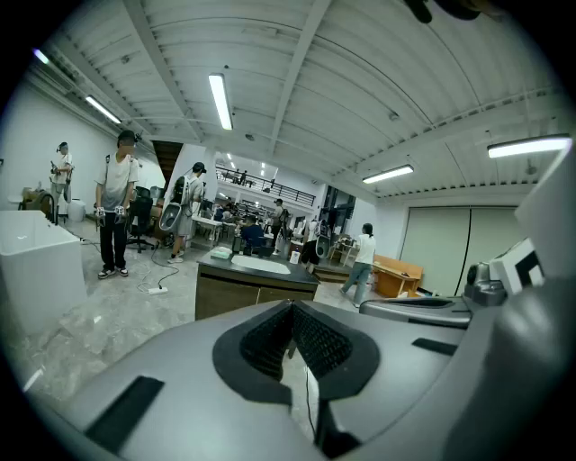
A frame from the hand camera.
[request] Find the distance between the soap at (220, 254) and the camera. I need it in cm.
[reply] 85.9
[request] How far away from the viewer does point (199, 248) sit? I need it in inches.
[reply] 117.0
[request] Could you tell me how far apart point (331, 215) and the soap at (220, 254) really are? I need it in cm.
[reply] 505.1
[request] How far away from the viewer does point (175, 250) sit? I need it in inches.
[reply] 79.7
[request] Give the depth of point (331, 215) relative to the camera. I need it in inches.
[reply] 210.9
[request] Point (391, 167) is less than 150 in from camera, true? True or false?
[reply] True
